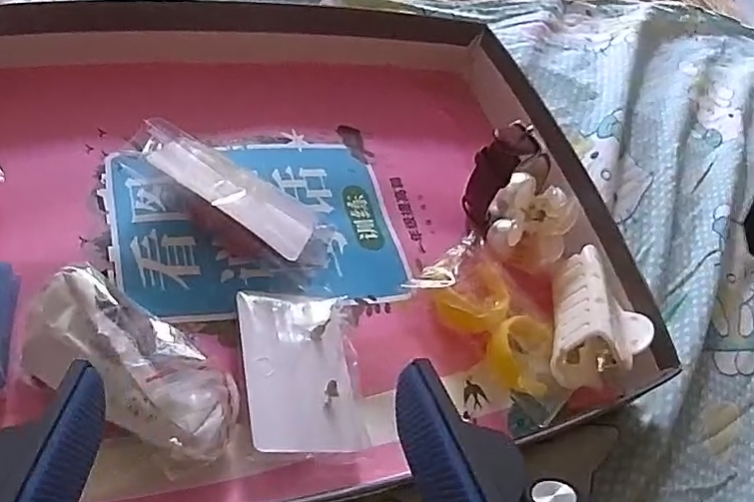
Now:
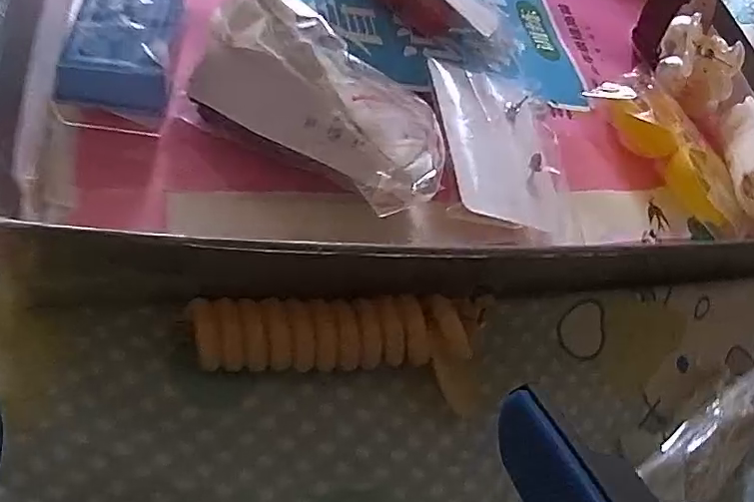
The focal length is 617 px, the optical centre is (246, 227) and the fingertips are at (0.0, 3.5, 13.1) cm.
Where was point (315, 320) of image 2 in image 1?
out of view
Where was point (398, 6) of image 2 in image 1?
[216, 232]
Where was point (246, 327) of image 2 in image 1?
out of view
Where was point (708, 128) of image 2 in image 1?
[541, 285]
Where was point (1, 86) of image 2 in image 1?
out of view
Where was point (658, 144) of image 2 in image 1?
[477, 325]
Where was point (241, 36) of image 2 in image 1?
[54, 326]
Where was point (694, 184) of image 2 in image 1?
[510, 366]
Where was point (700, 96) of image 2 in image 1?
[531, 257]
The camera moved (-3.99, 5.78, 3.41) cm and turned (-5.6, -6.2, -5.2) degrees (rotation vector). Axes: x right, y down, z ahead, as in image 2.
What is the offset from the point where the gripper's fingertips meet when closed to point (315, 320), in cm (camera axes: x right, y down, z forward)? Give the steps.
In image 1: out of view, so can't triangulate
Depth ≈ 13.8 cm
Right of the camera = (x - centre x) × depth / focal length = (315 - 246) × 13.8 / 617 = 1.5 cm
Down from the camera = (y - centre y) × depth / focal length = (320 - 227) × 13.8 / 617 = 2.1 cm
From the fingertips = (right, down, depth) - fingertips = (1.5, 2.1, 13.8) - (0.0, 3.5, 13.1) = (1.5, -1.4, 0.7) cm
Between the fingers? maybe
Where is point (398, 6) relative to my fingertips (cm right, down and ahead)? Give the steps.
In image 1: (216, 232)
Lens distortion: too large to triangulate
Depth ≈ 20.5 cm
Right of the camera ≈ 5.4 cm
Down from the camera ≈ -7.9 cm
From the fingertips = (right, down, depth) - fingertips = (5.4, -7.9, 20.5) - (0.0, 3.5, 13.1) = (5.4, -11.4, 7.4) cm
Between the fingers? no
